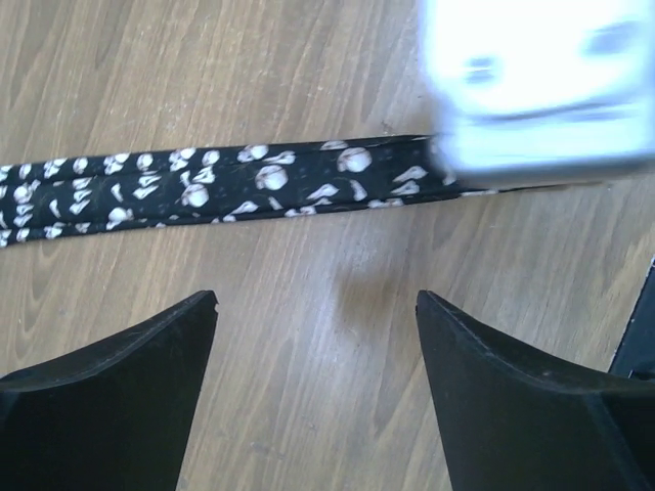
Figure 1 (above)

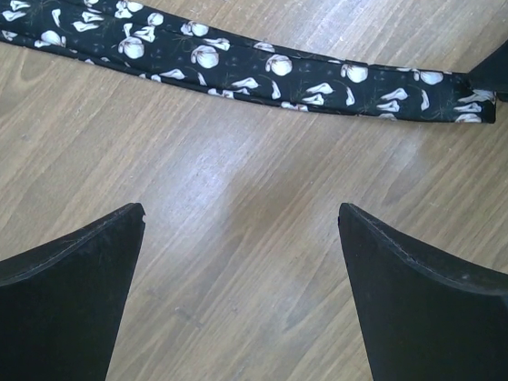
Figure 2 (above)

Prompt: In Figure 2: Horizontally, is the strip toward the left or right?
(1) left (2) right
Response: (1)

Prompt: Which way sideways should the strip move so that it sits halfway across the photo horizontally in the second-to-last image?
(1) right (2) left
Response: (1)

